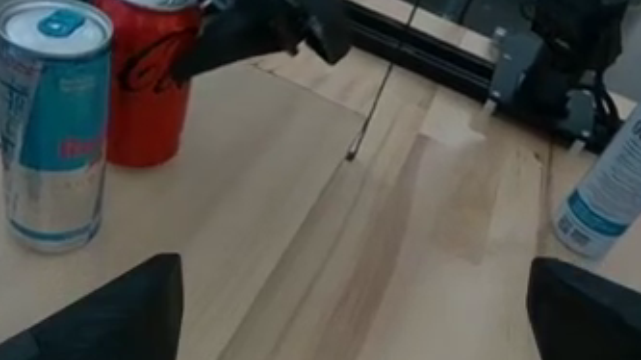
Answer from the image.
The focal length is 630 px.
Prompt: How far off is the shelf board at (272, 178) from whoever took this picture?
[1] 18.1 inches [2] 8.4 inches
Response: 1

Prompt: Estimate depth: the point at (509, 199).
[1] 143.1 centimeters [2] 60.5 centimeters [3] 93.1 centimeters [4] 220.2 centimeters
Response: 2

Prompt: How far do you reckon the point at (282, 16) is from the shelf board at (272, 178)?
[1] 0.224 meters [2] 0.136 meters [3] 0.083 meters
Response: 2

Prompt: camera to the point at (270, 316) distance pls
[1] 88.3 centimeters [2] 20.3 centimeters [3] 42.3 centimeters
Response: 3

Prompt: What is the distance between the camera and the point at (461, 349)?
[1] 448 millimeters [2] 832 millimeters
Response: 1

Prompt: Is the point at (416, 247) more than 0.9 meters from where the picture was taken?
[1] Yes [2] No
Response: 2

